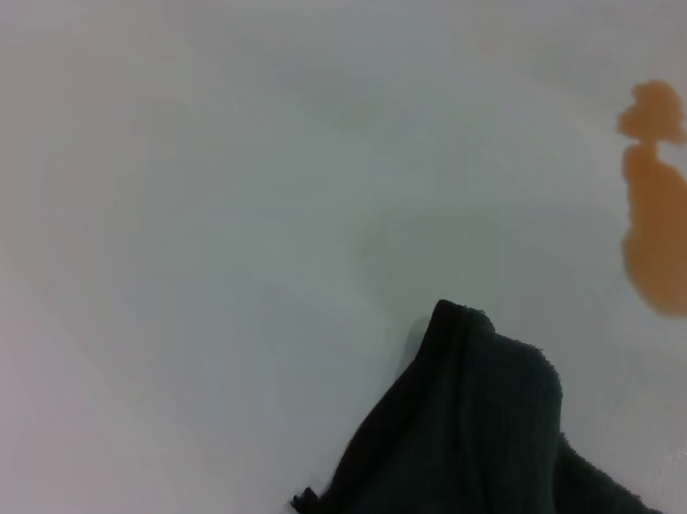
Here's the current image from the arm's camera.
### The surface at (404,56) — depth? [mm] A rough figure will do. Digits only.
310

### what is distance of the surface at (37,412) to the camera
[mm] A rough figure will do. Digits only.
203

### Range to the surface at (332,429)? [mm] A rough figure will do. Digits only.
208

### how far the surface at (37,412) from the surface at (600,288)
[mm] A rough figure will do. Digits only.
186

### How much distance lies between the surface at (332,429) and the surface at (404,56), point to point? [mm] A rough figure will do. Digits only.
175

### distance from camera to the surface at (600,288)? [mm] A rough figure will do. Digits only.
248

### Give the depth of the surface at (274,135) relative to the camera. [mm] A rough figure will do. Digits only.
275

